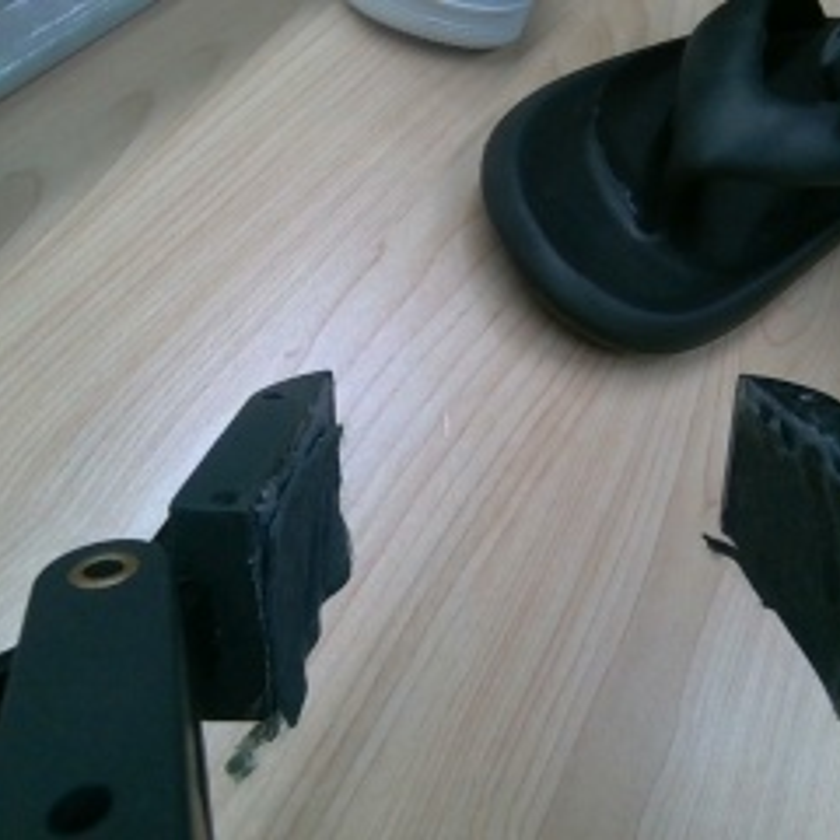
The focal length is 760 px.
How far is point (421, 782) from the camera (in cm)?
17.1
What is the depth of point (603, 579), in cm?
20.8
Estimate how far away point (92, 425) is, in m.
0.19
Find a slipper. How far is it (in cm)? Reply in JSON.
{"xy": [698, 162], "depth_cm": 24.2}
